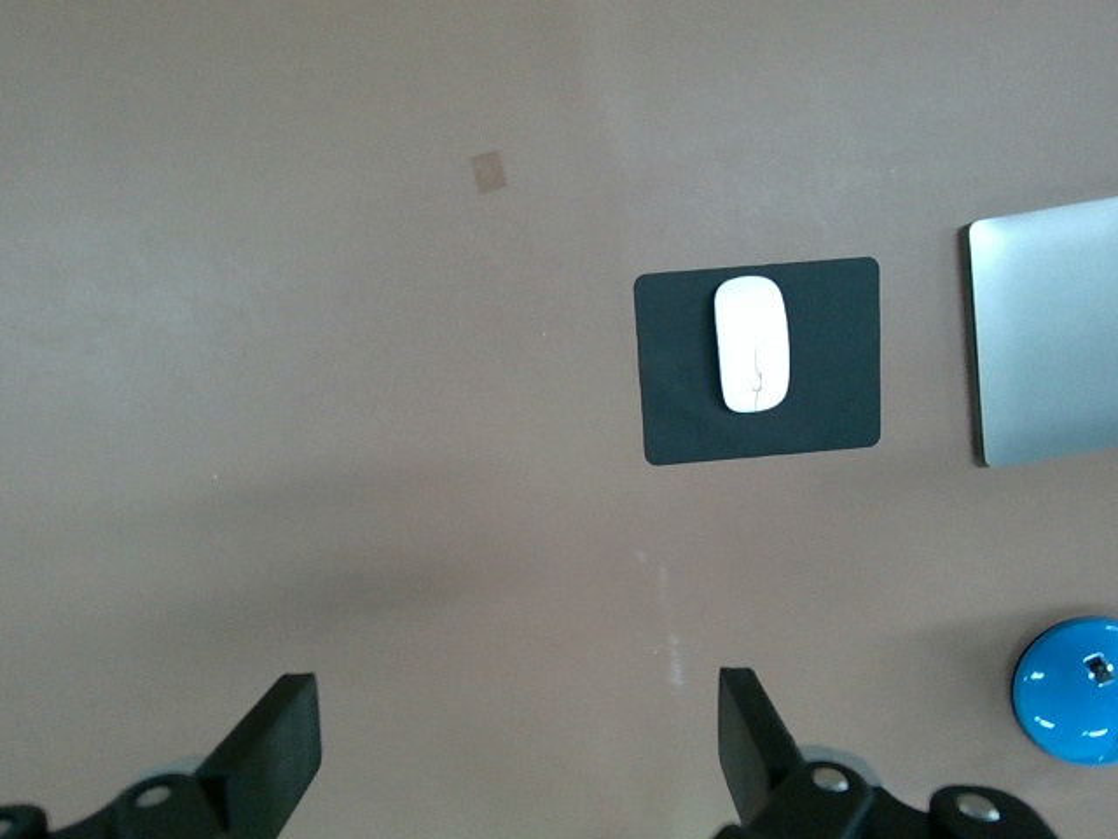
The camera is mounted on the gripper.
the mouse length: 11 centimetres
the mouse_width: 6 centimetres
